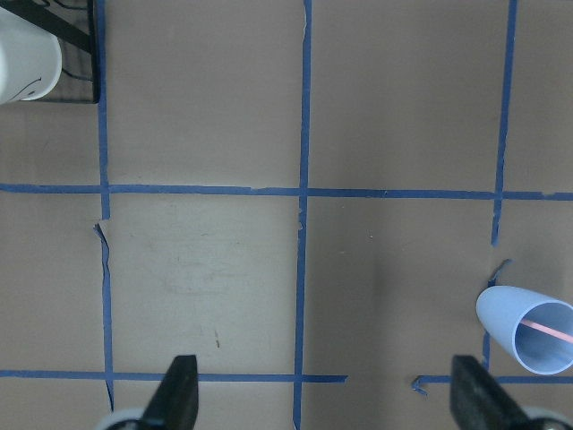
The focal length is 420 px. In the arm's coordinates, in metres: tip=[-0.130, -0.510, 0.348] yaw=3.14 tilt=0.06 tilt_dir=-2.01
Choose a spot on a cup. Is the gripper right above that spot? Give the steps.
Cup: pixel (502, 306)
Where the gripper would land: (294, 246)
Error right in the image: about 0.229 m
Error up in the image: about -0.066 m
Image right, in the arm's axes = (cos(yaw), sin(yaw)) = (cos(3.14), sin(3.14)) = (-1.000, 0.002)
Image up, in the arm's axes = (-sin(yaw), cos(yaw)) = (-0.002, -1.000)
Move = error right * image right + error up * image up = 0.229 * (-1.000, 0.002) + (-0.066) * (-0.002, -1.000) = (-0.229, 0.066) m
Goal = tip + move = (-0.130, -0.510) + (-0.229, 0.066) = (-0.359, -0.444) m
Length of the move = sqrt((-0.229)^2 + 0.066^2) = 0.238 m
Lined up (within 0.02 m)? 0.238 >= 0.02, so no
